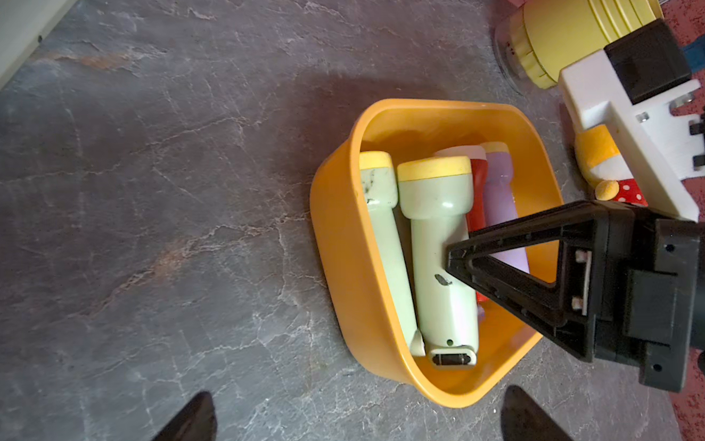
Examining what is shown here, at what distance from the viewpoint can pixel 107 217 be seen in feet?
0.551

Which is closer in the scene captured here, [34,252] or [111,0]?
[34,252]

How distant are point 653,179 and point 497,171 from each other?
11.6 cm

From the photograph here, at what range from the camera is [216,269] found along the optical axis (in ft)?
0.630

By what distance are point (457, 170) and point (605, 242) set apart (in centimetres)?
8.7

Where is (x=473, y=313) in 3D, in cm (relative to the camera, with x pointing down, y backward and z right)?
(5.5, -23.2, 7.8)

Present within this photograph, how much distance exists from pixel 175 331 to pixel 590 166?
56.7cm

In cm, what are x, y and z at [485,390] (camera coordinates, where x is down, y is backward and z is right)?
(8.6, -19.9, 7.3)

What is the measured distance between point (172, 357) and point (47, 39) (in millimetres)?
151

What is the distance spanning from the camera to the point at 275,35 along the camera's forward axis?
24.9cm

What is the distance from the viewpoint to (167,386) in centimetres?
16.9

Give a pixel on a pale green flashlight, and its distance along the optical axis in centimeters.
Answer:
(437, 240), 22.6 centimeters

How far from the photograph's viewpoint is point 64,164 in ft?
0.531

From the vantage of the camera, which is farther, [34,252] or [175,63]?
[175,63]

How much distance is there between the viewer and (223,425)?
0.179 meters

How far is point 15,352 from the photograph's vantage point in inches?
5.56

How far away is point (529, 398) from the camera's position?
0.089 meters

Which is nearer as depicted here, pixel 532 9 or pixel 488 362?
pixel 488 362
